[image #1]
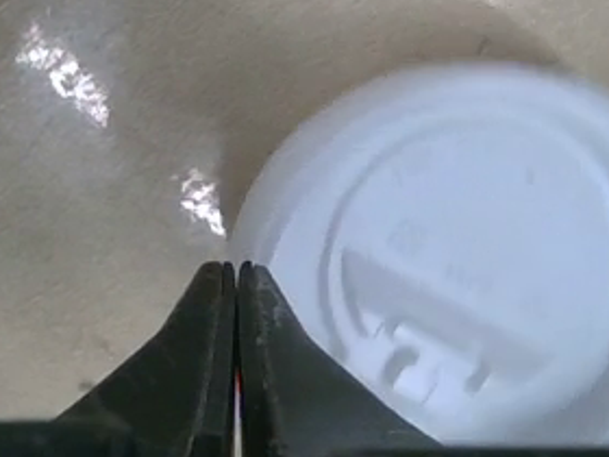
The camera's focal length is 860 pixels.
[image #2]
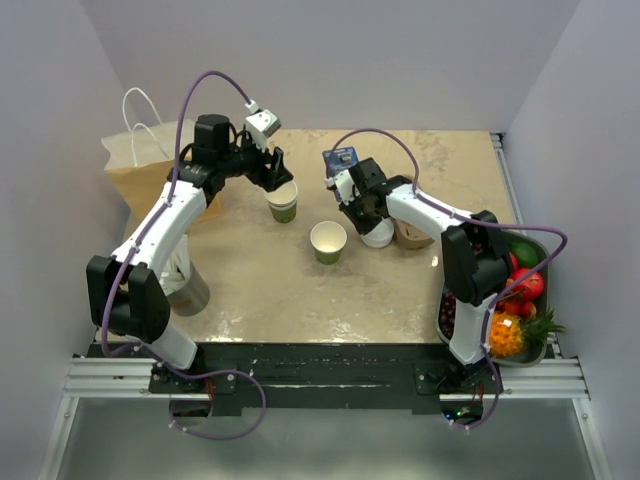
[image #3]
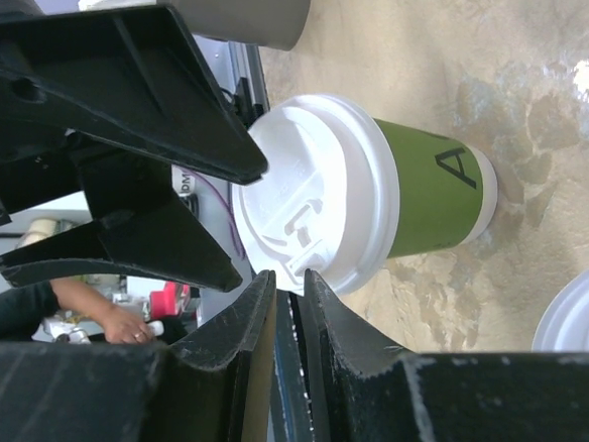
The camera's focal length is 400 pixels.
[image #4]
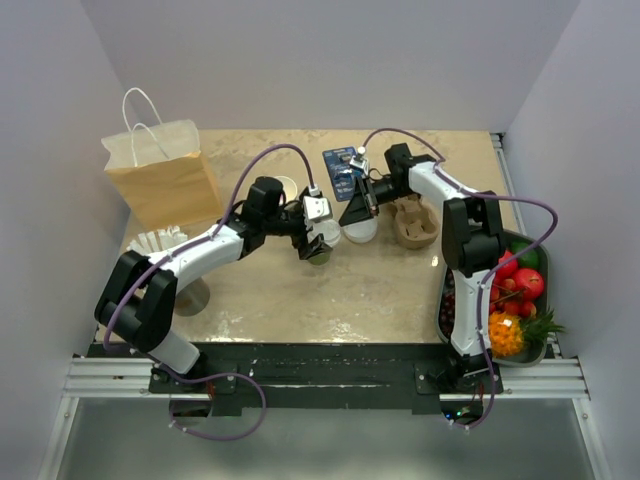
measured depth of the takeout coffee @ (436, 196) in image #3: 179 millimetres
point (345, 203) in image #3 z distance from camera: 143 millimetres
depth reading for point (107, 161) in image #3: 204 millimetres
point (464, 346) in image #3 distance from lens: 233 millimetres
